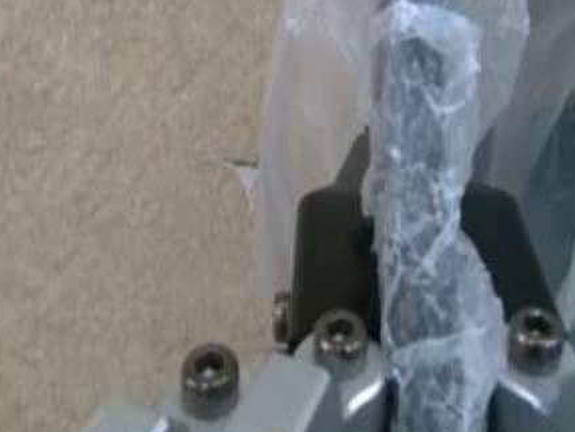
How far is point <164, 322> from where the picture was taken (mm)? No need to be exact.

Approximately 327 mm

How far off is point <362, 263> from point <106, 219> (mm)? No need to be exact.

Approximately 246 mm

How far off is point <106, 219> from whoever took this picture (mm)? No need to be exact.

Approximately 336 mm

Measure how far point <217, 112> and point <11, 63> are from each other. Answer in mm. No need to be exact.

Approximately 112 mm

